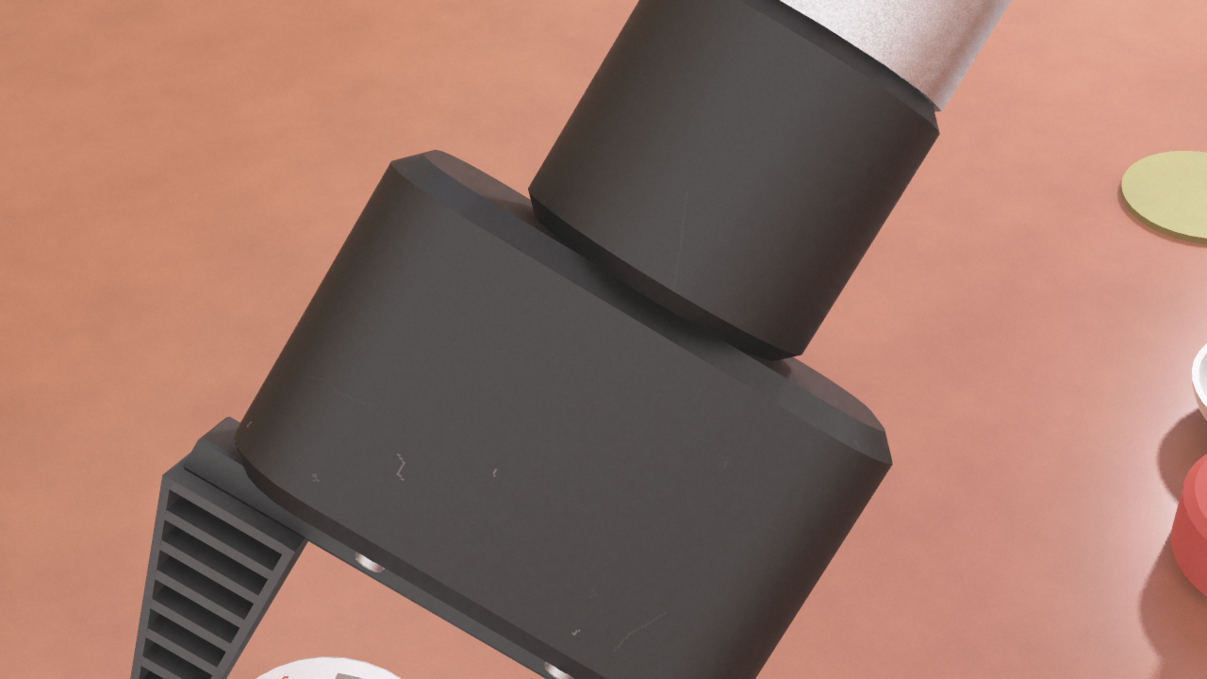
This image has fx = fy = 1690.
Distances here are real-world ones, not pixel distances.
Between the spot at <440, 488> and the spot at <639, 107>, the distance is 0.064 meters.
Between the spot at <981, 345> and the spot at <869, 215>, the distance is 0.599 meters.
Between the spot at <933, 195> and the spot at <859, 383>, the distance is 0.169 meters.
